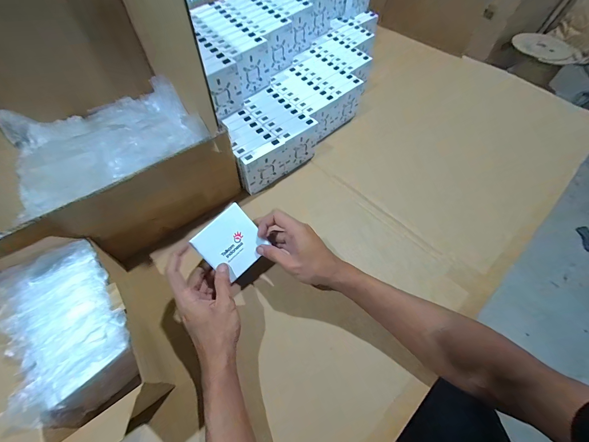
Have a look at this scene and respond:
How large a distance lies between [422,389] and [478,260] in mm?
233

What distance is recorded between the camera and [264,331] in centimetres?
39.2

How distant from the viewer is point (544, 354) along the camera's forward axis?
1.103 m

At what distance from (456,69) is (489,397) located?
2.766 feet

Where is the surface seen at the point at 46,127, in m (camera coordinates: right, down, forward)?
(-0.444, -0.167, 0.481)

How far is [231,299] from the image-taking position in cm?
34.7

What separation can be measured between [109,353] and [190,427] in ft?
0.485

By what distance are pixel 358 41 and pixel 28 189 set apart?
734 mm

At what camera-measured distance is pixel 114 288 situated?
0.322 metres

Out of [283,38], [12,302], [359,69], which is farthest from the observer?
[359,69]

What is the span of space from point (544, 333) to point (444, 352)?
1.186m

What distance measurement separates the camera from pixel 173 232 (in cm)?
47.1

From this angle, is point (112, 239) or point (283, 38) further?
point (283, 38)

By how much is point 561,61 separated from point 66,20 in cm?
245.1

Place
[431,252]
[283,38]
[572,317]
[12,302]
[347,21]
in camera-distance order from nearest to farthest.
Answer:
[12,302], [431,252], [283,38], [347,21], [572,317]

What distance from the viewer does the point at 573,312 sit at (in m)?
1.100

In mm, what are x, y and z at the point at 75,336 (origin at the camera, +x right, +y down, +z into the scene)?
(-241, 127, 296)

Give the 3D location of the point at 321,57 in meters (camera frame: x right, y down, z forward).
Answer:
(0.064, -0.383, 0.632)

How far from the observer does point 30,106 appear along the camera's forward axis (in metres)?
0.466

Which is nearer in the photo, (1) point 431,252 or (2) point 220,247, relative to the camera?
(2) point 220,247

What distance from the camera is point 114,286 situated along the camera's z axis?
325 mm

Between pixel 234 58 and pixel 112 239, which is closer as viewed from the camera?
pixel 112 239

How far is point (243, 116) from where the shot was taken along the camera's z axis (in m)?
0.519
